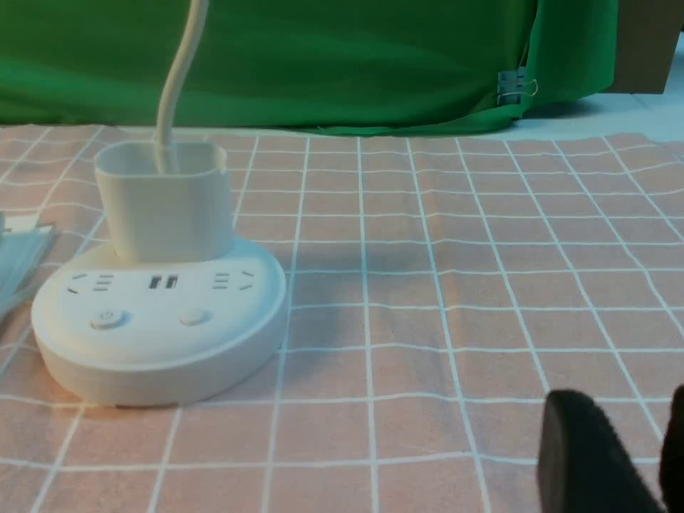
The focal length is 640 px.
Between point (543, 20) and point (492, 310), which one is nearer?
point (492, 310)

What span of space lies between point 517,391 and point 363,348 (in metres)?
0.088

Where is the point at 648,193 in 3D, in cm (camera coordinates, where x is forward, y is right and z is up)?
(53.3, 25.8, 5.3)

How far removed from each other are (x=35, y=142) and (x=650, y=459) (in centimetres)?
54.7

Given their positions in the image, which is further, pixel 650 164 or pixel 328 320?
pixel 650 164

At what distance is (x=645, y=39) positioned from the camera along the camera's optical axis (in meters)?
0.710

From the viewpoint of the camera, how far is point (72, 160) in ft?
1.834

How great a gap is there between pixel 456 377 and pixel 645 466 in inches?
3.98

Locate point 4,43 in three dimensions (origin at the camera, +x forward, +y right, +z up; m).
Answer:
(0.609, -0.305, 0.194)

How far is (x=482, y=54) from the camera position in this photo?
2.036 feet

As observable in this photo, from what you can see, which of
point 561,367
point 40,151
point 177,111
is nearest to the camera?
point 561,367

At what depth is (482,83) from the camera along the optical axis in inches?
24.91

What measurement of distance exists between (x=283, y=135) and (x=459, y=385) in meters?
0.356

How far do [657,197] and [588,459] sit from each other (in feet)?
1.638

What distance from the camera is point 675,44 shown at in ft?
2.351

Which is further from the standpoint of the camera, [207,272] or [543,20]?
[543,20]

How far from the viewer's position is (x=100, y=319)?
0.334 m

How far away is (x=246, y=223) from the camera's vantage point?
0.481m

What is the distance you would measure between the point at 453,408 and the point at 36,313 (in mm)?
221

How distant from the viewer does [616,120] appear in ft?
2.222

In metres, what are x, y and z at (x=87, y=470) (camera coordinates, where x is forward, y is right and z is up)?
(0.295, -0.113, -0.095)

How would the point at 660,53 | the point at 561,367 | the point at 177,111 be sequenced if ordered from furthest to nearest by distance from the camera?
the point at 660,53 → the point at 177,111 → the point at 561,367

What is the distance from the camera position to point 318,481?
0.950 feet
